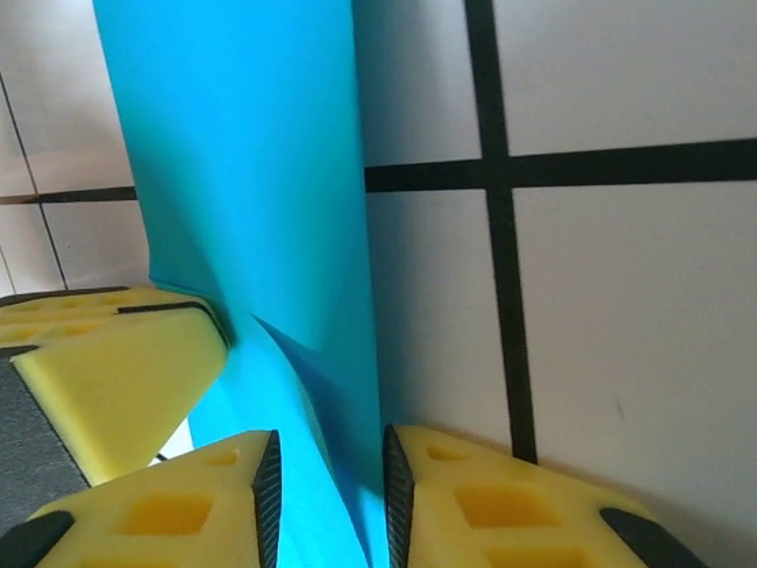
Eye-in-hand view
Along the tool's up/down axis, how far is the teal-blue paper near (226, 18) from the gripper's pointing line?
[1] up 6.8 cm
[2] down 6.8 cm
1
If the end effector travels 1 cm straight along where it's pointed, does it stop short of the teal-blue paper?
[1] No
[2] Yes
2
For alignment with the teal-blue paper, what lateral step should the arm take?
Left 1.8 cm
